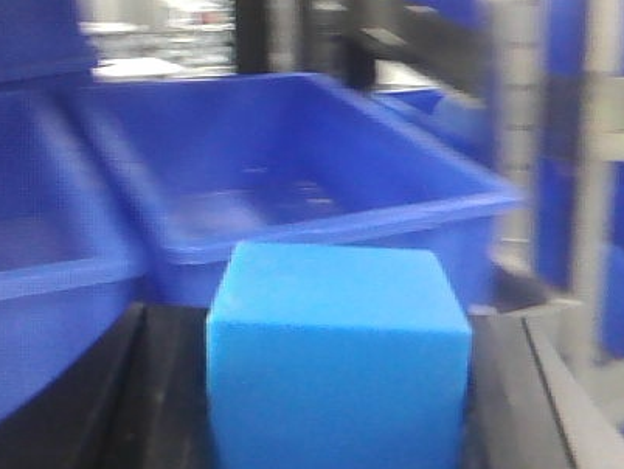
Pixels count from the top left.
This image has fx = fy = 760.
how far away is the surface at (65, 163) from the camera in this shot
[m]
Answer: 0.754 metres
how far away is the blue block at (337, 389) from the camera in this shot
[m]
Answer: 0.099 metres
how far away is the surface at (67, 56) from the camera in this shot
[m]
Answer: 0.935 metres
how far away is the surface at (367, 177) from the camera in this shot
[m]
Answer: 0.942 metres
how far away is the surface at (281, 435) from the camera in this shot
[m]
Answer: 0.102 metres
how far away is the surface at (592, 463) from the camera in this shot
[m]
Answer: 0.082 metres
